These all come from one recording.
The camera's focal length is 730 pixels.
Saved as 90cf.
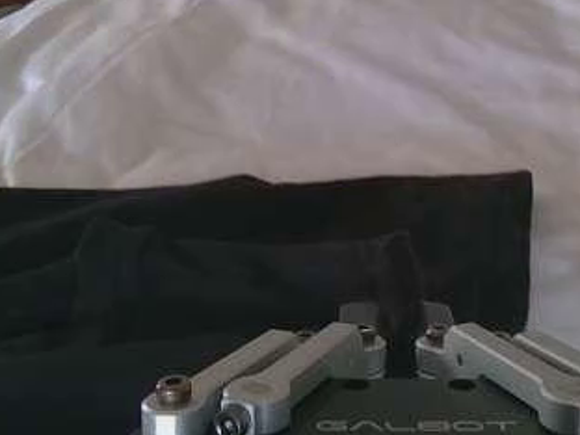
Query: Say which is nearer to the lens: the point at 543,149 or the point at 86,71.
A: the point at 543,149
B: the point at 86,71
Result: A
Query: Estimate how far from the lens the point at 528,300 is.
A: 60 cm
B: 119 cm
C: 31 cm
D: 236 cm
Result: C
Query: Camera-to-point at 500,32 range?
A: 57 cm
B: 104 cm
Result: A
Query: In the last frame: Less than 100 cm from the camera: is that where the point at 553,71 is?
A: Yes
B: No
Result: A
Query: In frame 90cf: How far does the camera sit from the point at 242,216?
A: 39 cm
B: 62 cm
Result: A
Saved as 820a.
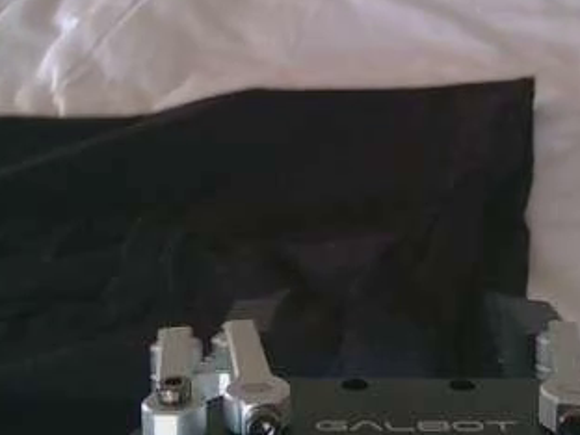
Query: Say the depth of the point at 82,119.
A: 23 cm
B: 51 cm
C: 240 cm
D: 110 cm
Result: B
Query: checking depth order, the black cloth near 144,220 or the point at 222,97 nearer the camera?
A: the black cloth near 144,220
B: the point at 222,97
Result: A
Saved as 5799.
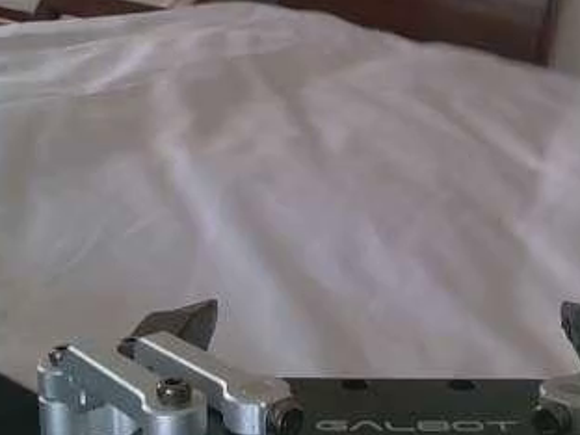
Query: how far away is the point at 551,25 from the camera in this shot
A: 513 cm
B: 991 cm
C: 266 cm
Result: C
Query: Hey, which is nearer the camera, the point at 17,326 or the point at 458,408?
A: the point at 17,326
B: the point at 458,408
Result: B
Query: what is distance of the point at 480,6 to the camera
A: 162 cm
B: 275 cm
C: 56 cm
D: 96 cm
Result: B
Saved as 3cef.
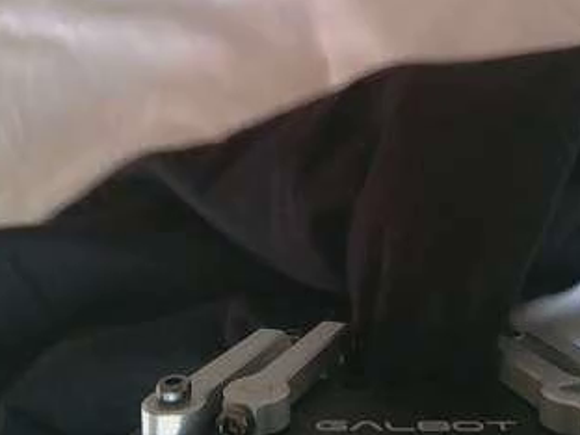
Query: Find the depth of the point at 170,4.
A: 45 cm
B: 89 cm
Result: A
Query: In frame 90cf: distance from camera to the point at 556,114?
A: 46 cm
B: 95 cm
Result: A
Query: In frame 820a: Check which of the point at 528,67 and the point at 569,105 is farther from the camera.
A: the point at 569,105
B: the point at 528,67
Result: B
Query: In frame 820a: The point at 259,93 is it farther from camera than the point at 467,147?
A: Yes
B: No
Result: A
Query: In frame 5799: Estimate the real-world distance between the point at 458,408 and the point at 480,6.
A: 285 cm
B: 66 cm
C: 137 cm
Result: A
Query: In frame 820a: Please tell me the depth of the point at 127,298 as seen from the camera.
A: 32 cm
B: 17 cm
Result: A
